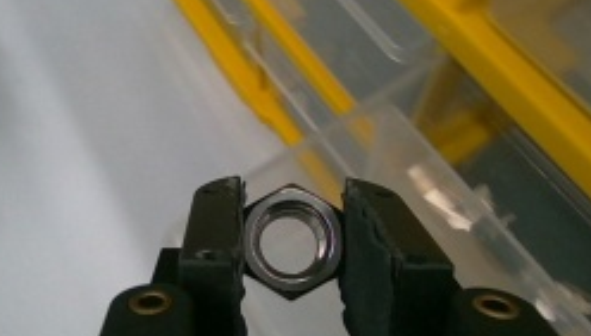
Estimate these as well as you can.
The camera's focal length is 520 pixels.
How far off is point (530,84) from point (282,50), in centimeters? 15.4 cm
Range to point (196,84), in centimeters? 39.5 cm
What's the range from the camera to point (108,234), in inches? 13.5 in
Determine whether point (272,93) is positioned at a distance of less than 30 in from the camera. Yep
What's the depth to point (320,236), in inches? 3.7 in
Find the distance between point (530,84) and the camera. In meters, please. 0.140 m
